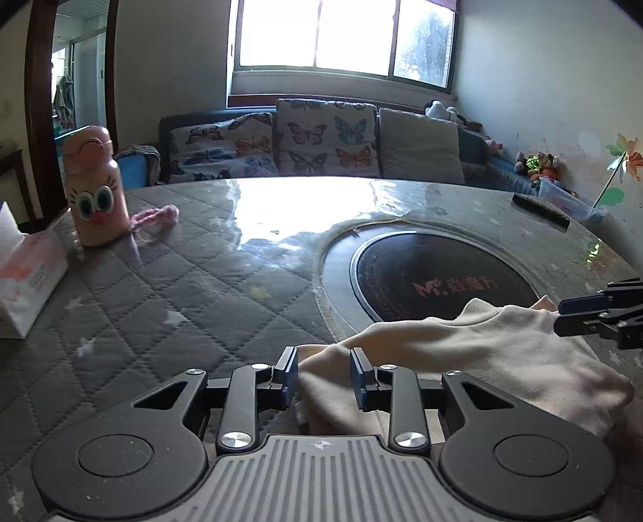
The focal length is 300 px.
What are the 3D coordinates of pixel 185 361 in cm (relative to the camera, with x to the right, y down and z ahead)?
(-9.9, 5.6, 19.2)

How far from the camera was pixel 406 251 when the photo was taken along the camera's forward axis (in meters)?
0.35

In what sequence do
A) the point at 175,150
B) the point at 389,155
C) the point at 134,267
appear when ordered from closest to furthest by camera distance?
the point at 134,267 → the point at 175,150 → the point at 389,155

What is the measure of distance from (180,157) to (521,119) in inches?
91.56

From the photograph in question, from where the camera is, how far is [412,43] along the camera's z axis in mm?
2031

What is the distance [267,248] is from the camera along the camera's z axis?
322 millimetres

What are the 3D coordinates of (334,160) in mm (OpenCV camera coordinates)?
(58, -699, 1607)

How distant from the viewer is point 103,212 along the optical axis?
279mm

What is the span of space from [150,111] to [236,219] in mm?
1734

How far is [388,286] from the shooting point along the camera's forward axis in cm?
28.6

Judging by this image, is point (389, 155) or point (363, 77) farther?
point (363, 77)

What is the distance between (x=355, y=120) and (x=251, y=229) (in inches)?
59.81

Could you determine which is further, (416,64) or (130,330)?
(416,64)

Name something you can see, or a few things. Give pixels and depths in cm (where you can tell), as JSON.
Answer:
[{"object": "pink bottle", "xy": [95, 189], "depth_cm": 26.1}, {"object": "dark round cooktop", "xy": [438, 277], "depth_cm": 30.7}, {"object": "cream garment", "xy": [474, 353], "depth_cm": 18.4}, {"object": "pink strap", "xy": [155, 217], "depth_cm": 33.0}, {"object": "tissue box", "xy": [24, 277]}, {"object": "quilted table", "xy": [181, 289], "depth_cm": 25.3}]

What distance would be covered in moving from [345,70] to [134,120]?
1.74 meters

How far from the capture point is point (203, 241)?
0.33 m

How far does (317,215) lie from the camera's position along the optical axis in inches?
15.78

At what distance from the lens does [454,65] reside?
2.15m
